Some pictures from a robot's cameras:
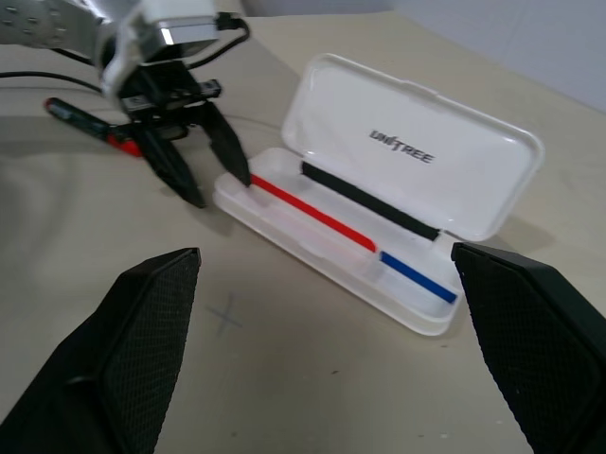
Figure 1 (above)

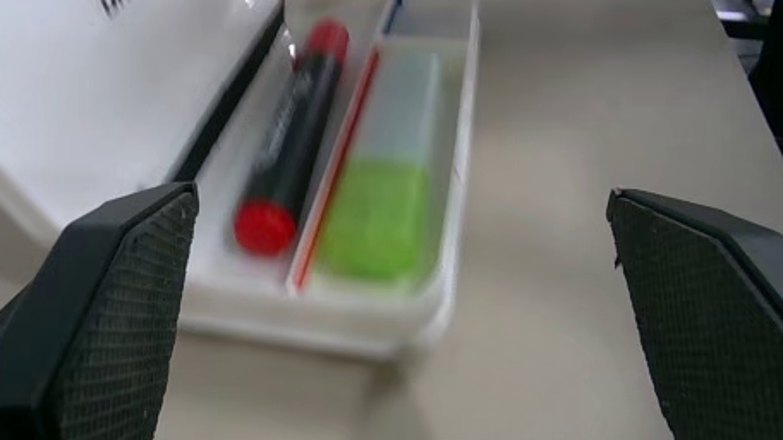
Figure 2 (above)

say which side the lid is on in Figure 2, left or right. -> Left.
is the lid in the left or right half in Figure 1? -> Right.
